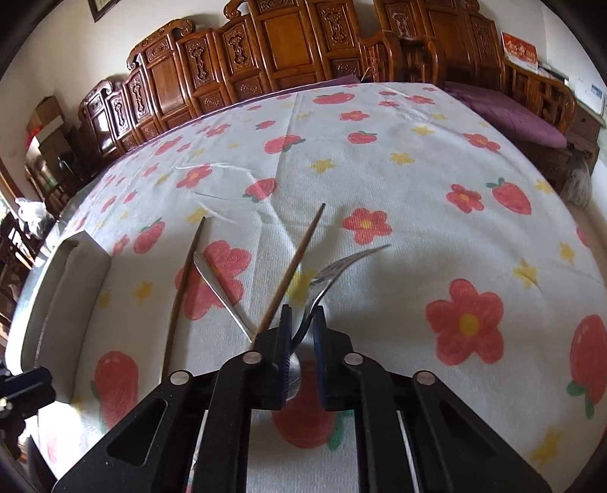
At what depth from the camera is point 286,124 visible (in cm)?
31.4

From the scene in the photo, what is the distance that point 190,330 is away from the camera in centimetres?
14.4

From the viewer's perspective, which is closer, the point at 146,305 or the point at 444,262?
the point at 444,262

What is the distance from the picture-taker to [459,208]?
0.155 metres

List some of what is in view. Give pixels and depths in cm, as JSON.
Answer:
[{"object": "metal fork", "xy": [323, 283], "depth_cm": 13.5}, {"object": "tablecloth", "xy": [417, 182], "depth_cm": 18.0}]

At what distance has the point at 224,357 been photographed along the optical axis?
129 millimetres

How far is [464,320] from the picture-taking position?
10.8cm

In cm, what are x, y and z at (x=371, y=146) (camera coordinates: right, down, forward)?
(7.6, -11.9, 22.8)

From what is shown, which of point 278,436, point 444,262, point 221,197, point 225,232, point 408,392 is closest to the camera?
point 408,392

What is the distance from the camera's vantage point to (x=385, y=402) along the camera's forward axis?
0.056 metres

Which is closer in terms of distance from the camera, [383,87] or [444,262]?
[444,262]

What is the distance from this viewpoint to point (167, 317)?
0.509 ft

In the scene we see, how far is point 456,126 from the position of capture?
9.25 inches

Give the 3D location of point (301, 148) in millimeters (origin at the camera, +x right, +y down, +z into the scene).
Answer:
(-1, -126, 254)

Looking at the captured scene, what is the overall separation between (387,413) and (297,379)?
0.223 ft

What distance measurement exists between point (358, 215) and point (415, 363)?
0.112 metres

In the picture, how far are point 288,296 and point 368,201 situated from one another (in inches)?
3.88

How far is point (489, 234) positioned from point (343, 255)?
0.383 feet
